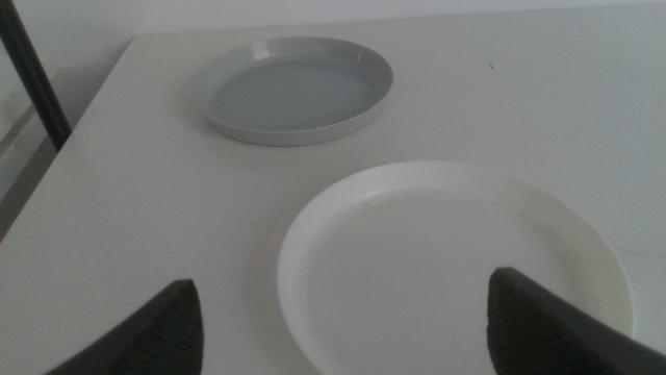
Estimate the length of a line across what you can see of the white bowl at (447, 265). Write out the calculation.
Real span: about 19.5 cm
Edge pixels: (278, 268), (621, 268)
Apparent span = 621 - 278 = 343 px
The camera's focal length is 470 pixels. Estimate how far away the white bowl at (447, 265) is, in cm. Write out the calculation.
Distance = focal length * real span / apparent span = 470 * 19.5 / 343 = 26.7 cm
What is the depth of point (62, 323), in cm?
27.6
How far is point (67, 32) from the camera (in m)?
0.60
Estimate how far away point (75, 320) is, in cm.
27.7
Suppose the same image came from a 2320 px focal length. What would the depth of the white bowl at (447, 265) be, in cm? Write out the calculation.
Distance = focal length * real span / apparent span = 2320 * 19.5 / 343 = 131.9 cm
